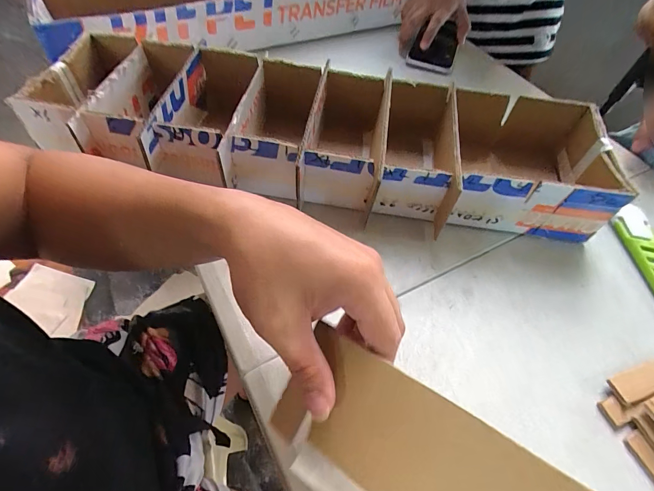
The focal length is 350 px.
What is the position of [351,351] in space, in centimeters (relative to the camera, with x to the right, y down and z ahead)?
(1.4, 6.1, 20.2)

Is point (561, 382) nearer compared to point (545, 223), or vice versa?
point (561, 382)

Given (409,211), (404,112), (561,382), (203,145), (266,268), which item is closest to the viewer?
(266,268)

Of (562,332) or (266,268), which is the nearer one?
(266,268)

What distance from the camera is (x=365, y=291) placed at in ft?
0.61

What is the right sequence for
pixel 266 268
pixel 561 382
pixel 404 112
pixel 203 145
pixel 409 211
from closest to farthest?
pixel 266 268, pixel 561 382, pixel 203 145, pixel 409 211, pixel 404 112

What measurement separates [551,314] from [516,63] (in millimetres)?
696

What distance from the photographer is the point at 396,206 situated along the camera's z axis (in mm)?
384

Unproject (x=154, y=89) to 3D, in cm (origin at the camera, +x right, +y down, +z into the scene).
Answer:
(-23.0, -20.7, 47.4)

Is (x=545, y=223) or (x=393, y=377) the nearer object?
(x=393, y=377)

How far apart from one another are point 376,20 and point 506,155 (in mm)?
386

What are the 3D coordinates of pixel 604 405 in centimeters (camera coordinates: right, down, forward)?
(23.2, 13.4, 29.1)

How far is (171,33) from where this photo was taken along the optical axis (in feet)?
1.77

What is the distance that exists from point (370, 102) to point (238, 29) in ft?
0.94

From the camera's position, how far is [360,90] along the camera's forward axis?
0.44m

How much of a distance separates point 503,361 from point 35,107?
49.9cm

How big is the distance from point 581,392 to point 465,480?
0.20m

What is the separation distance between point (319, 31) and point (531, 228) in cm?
51.5

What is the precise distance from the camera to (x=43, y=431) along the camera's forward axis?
0.22m

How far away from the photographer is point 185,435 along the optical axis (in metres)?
0.43

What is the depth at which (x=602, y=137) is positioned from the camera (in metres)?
0.38

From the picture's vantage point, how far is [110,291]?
1.19m

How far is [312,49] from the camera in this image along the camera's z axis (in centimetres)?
69.5
